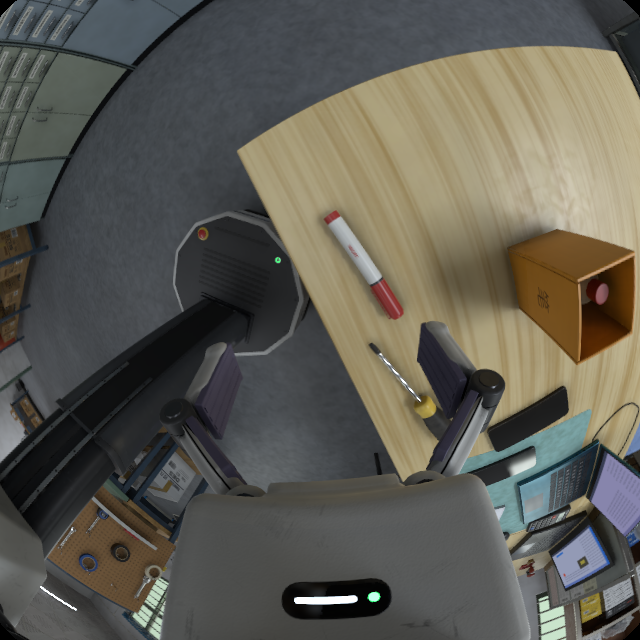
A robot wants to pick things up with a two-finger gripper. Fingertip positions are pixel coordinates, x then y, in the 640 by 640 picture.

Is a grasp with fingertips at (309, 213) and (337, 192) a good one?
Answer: No

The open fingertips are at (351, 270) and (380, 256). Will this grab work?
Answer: Yes

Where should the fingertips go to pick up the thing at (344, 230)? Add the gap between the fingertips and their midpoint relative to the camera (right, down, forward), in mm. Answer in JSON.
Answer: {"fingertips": [[352, 273], [381, 255]], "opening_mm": 38, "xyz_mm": [51, -60, 282]}

